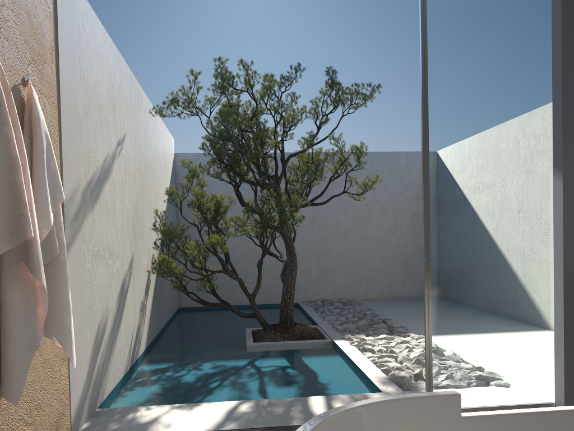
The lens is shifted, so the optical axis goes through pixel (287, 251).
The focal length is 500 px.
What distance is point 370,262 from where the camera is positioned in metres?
9.24

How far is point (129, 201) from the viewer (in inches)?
194

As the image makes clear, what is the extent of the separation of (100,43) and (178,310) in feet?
18.1

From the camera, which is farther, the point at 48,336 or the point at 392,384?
the point at 392,384

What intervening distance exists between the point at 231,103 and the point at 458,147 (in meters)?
2.92

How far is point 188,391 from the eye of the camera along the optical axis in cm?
413

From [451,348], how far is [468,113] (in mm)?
1562

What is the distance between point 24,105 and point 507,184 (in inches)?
115

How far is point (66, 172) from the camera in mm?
3085

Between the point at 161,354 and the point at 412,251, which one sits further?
the point at 412,251

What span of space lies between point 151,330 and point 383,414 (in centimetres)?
487

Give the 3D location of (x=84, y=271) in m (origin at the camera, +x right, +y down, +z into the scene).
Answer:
(-1.40, 0.14, 3.42)

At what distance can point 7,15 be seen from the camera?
2333mm

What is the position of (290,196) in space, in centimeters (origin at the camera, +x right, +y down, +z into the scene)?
(4, -63, 575)

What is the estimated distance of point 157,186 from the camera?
6744mm

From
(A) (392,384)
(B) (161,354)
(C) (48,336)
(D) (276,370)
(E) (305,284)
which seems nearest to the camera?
(C) (48,336)

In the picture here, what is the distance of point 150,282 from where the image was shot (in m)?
6.01

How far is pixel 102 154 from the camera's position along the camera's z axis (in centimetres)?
396

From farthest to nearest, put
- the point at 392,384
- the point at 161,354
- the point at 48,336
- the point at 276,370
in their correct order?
the point at 161,354, the point at 276,370, the point at 392,384, the point at 48,336

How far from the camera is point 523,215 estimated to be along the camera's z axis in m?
3.34

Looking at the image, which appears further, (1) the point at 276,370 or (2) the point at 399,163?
(2) the point at 399,163

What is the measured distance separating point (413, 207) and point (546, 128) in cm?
600

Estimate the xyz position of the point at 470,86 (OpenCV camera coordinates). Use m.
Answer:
(1.21, -1.09, 3.27)
